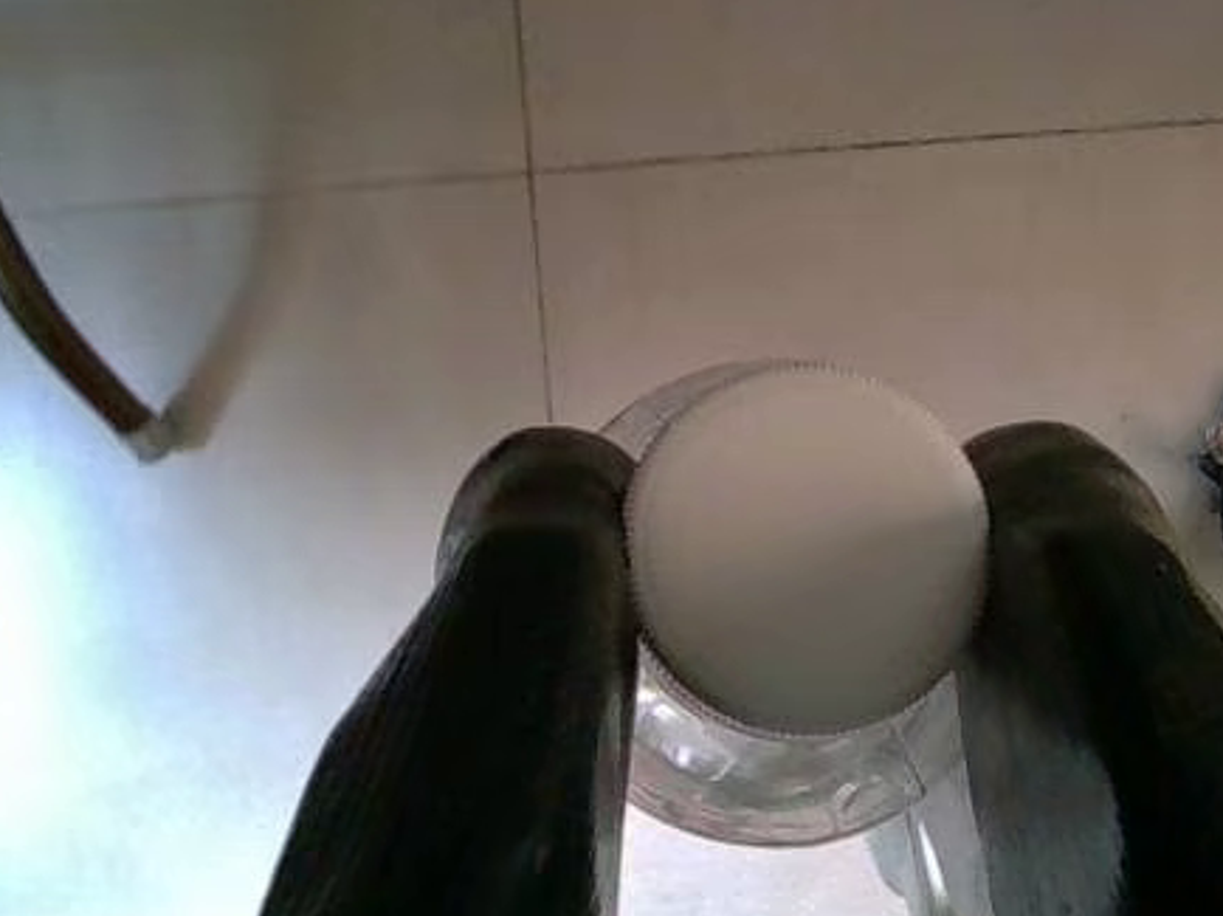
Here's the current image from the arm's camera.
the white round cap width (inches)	1
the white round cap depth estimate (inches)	3
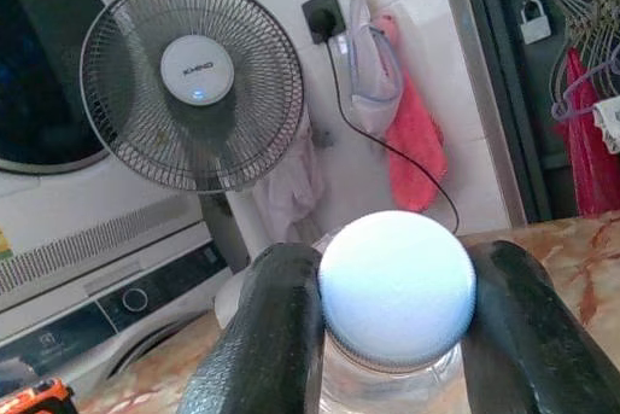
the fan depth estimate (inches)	29
